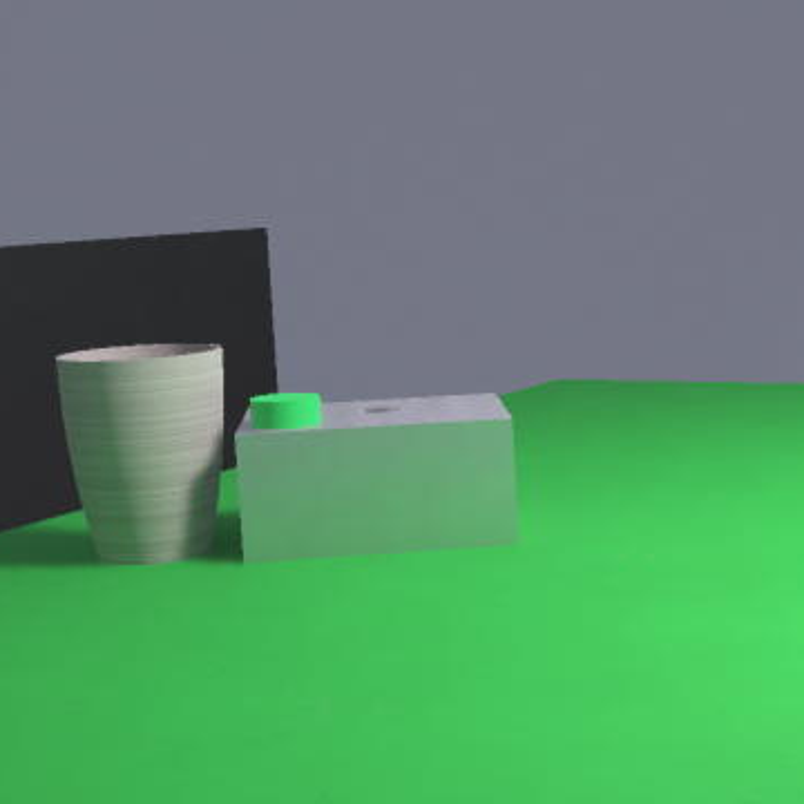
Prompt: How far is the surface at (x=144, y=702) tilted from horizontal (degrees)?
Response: 0

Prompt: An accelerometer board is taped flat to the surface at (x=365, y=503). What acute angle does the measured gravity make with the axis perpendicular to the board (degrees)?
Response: 90

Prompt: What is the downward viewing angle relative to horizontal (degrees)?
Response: 7

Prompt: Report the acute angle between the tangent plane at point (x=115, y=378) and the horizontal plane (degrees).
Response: 89

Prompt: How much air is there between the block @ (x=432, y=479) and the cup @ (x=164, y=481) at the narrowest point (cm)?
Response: 0.8

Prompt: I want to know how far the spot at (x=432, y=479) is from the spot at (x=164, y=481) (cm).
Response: 12.2

